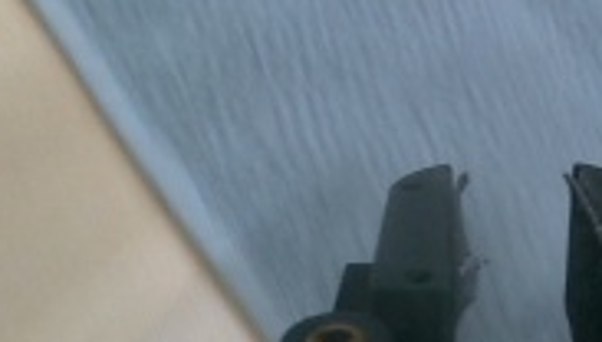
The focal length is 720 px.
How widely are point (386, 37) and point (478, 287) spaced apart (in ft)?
0.23

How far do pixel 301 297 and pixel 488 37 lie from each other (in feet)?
0.28

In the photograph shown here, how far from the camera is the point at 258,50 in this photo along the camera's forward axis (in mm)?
161

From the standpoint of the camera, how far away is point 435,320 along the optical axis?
0.241 ft

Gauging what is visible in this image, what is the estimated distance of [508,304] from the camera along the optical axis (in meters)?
0.13

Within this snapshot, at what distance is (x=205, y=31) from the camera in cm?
16.8

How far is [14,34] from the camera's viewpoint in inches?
6.47

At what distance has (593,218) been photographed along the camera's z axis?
86mm

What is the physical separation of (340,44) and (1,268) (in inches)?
3.22

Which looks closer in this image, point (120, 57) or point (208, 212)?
point (208, 212)

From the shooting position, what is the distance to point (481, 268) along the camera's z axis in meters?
0.13

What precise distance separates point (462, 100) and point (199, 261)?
69 mm

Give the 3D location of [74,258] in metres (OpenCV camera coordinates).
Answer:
(-0.040, 0.016, 0.139)

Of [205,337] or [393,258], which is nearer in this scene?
[393,258]

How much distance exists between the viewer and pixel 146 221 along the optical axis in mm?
144

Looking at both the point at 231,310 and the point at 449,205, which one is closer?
the point at 449,205

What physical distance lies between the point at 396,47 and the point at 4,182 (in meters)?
0.09

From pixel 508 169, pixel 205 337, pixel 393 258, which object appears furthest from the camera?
pixel 508 169

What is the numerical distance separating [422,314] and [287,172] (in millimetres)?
68

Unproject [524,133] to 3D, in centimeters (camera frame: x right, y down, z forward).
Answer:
(5.2, -0.9, 15.9)

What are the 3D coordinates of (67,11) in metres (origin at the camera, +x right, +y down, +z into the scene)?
(-0.050, -0.035, 0.169)

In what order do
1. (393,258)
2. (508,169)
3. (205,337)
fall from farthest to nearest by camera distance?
(508,169), (205,337), (393,258)

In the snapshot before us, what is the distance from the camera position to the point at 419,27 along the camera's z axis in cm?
17.2
